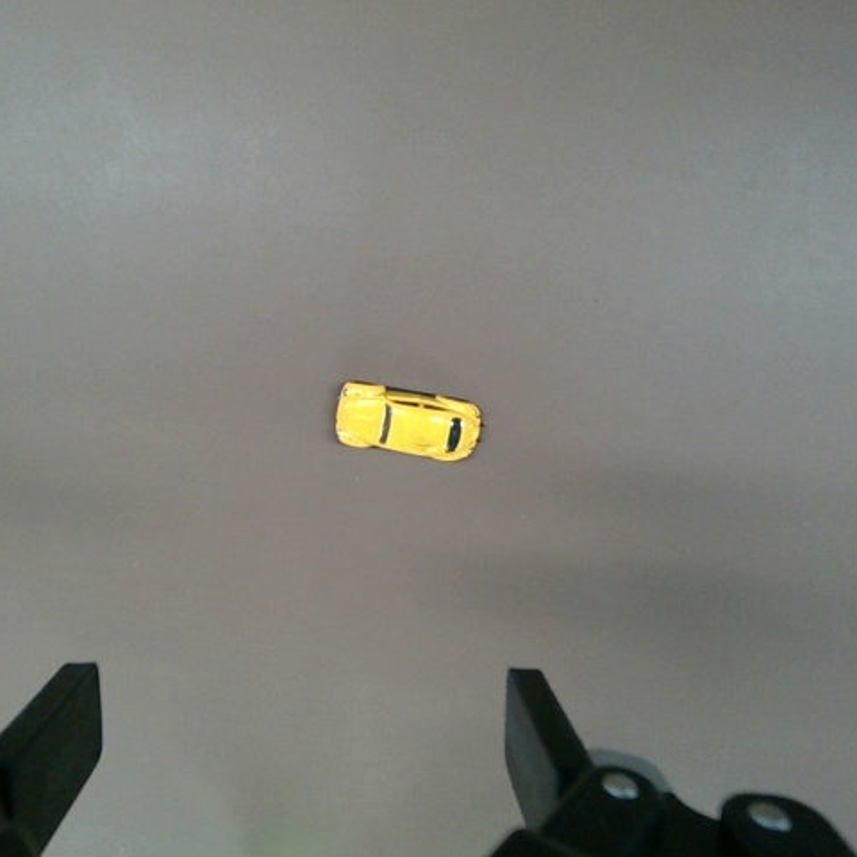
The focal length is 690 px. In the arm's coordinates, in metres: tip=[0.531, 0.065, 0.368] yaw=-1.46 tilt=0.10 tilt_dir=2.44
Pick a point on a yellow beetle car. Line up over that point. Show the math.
Yellow beetle car: pixel (388, 418)
Where the gripper would land: (370, 425)
Gap right in the picture ≈ 0.013 m
Gap up in the picture ≈ 0.006 m
Picture right, in the arm's axes = (cos(yaw), sin(yaw)) = (cos(-1.46), sin(-1.46)) = (0.111, -0.994)
Picture up, in the arm's axes = (-sin(yaw), cos(yaw)) = (0.994, 0.111)
Move = gap right * picture right + gap up * picture up = 0.013 * (0.111, -0.994) + 0.006 * (0.994, 0.111) = (0.007, -0.012) m
Target = tip + move = (0.531, 0.065) + (0.007, -0.012) = (0.538, 0.053) m
Distance to move = sqrt(0.007^2 + (-0.012)^2) = 0.014 m
Lined up before moving (within 0.02 m)? 0.014 < 0.02, so yes
